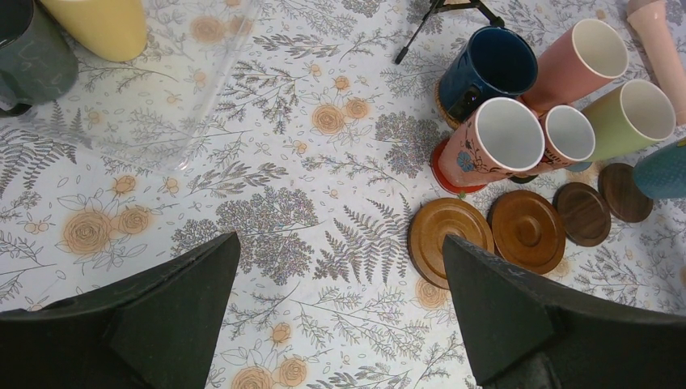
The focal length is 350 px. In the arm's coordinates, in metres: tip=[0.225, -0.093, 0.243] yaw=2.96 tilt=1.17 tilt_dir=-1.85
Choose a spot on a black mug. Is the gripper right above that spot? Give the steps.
Black mug: at (39, 64)
Where the gripper would land: (291, 276)
Offset right in the image ≈ -0.241 m
Offset up in the image ≈ 0.179 m
Image right, in the arm's axes = (cos(yaw), sin(yaw)) = (cos(2.96), sin(2.96)) = (-0.984, 0.181)
Image up, in the arm's axes = (-sin(yaw), cos(yaw)) = (-0.181, -0.984)
Move = offset right × image right + offset up × image up = -0.241 × (-0.984, 0.181) + 0.179 × (-0.181, -0.984) = (0.205, -0.220) m
New position = tip + move = (0.225, -0.093) + (0.205, -0.220) = (0.430, -0.313) m
Length of the move = √(0.205² + (-0.220)²) = 0.301 m
Lined up (within 0.02 m)? 0.301 ≥ 0.02, so no
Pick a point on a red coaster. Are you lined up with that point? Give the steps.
Red coaster: at (455, 190)
Where the gripper would land: (291, 276)
Offset right in the image ≈ 0.199 m
Offset up in the image ≈ 0.110 m
Image right, in the arm's axes = (cos(yaw), sin(yaw)) = (cos(2.96), sin(2.96)) = (-0.984, 0.181)
Image up, in the arm's axes = (-sin(yaw), cos(yaw)) = (-0.181, -0.984)
Move = offset right × image right + offset up × image up = 0.199 × (-0.984, 0.181) + 0.110 × (-0.181, -0.984) = (-0.216, -0.072) m
New position = tip + move = (0.225, -0.093) + (-0.216, -0.072) = (0.009, -0.165) m
Length of the move = √((-0.216)² + (-0.072)²) = 0.228 m
Lined up (within 0.02 m)? 0.228 ≥ 0.02, so no
